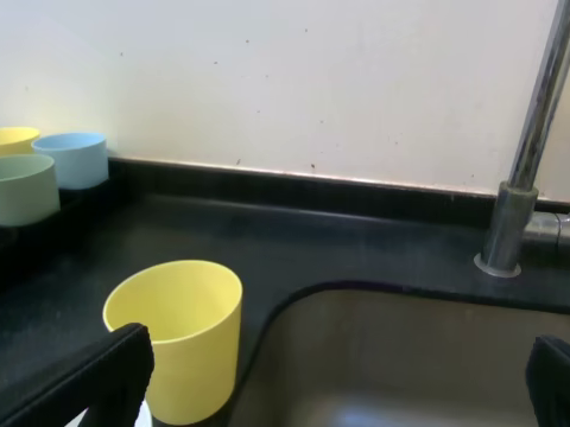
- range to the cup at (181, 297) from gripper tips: 0.197 meters
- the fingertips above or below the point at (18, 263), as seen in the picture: below
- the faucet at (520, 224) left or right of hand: right
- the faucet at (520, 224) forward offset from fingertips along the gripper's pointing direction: 0.265 meters
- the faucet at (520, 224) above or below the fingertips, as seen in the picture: above
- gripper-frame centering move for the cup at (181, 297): left 0.112 meters; down 0.098 meters
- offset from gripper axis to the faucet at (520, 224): right 0.170 meters; down 0.115 meters
